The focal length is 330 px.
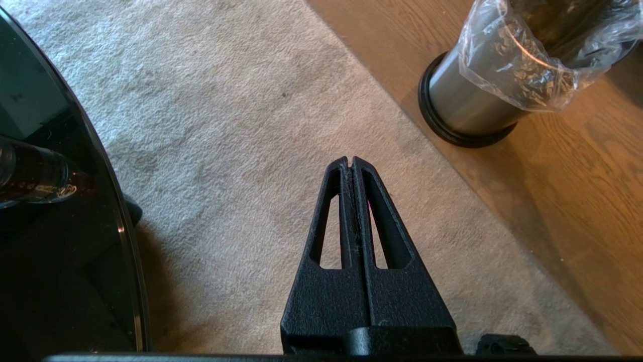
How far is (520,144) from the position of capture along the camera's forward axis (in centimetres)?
73.2

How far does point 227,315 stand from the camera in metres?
0.658

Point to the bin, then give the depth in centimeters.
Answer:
(469, 100), 60.6 centimeters

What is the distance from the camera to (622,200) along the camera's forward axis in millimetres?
714

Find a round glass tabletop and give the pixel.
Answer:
[120,242]

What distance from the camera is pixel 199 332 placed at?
2.140 ft

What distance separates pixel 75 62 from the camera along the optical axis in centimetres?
74.8

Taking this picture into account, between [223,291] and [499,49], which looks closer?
[499,49]

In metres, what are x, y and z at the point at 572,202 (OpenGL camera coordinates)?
(0.551, -0.031, -0.712)

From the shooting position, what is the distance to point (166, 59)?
0.751 m

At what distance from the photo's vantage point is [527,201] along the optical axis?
2.332 feet

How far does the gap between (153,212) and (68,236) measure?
457 millimetres

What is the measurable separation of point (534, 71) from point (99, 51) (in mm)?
872

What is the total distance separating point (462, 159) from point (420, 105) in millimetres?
153

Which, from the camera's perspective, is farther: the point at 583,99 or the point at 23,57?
the point at 583,99

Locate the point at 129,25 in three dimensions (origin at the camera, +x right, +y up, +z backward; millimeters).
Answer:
(-452, 383, -764)

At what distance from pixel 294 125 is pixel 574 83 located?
496 millimetres

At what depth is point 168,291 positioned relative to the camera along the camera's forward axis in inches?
26.16

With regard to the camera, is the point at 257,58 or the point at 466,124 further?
the point at 257,58
